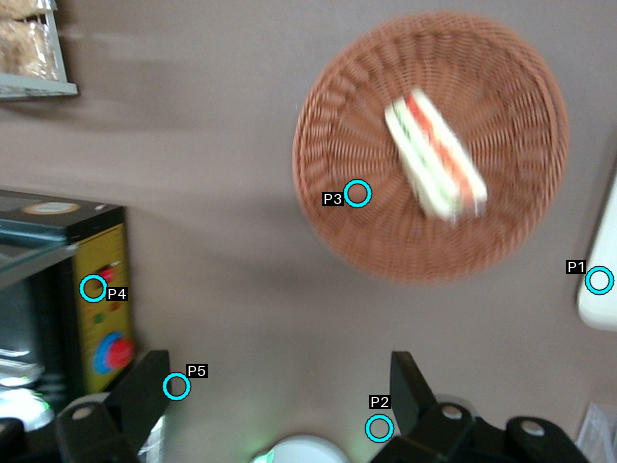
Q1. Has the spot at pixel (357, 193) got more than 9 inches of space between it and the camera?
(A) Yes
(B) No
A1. A

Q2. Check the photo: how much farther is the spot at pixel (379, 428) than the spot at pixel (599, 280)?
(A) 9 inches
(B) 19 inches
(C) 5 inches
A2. C

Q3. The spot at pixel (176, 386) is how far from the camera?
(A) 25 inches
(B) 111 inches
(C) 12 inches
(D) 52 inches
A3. A

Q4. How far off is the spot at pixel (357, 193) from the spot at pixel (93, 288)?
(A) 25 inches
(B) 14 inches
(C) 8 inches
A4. B

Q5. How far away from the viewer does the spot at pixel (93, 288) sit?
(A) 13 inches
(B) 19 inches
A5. B

